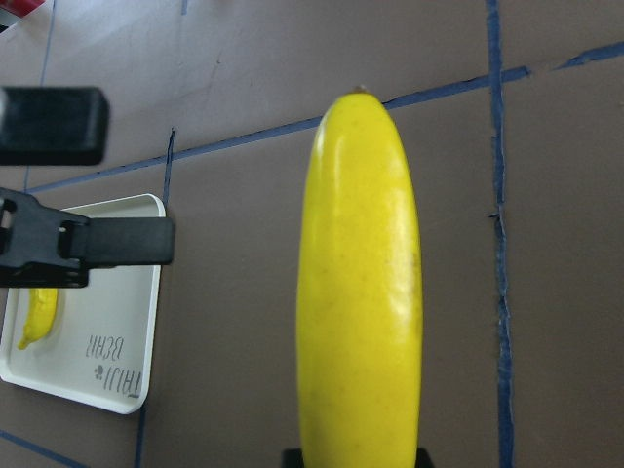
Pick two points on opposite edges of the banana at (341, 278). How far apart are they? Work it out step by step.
Physical size ≈ 3.6 cm
Edge pixels: (298, 278), (420, 278)
Apparent size = 420 - 298 = 122 px
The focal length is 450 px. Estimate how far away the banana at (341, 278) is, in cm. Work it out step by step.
Distance from the camera = focal length × physical size / apparent size = 450 × 3.6 / 122 = 13.3 cm
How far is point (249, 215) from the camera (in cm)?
48.5
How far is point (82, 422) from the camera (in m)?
0.587
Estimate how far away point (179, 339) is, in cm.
51.2
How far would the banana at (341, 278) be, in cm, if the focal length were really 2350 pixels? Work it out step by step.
Distance from the camera = focal length × physical size / apparent size = 2350 × 3.6 / 122 = 69.3 cm
